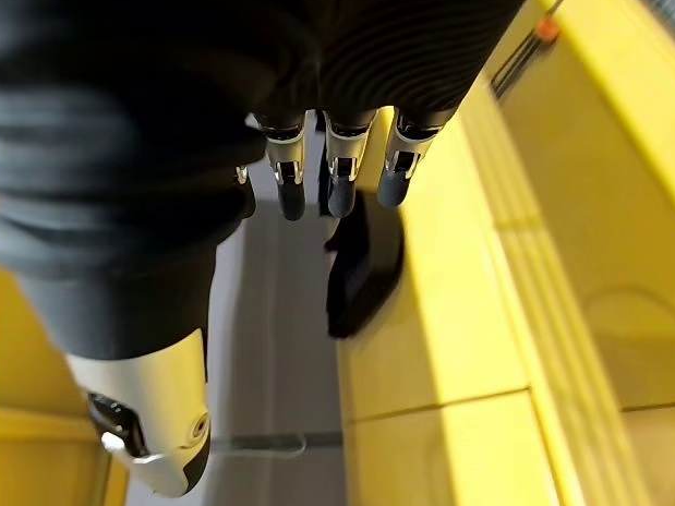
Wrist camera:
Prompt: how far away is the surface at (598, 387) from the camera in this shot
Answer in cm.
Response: 17.1 cm.

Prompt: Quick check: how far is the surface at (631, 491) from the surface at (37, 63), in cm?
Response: I'd say 23.4 cm.

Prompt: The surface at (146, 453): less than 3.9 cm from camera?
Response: no

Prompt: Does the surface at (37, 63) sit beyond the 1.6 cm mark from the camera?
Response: yes

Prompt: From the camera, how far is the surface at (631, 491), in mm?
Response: I'd say 149 mm.

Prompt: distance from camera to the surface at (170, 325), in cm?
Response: The depth is 6.2 cm.

